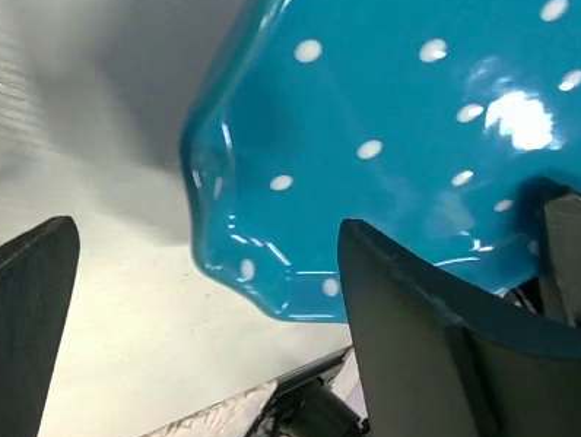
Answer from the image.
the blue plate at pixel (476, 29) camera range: 14.9 cm
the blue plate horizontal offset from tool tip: right by 7.0 cm
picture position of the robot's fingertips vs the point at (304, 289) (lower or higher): higher
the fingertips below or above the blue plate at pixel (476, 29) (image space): below
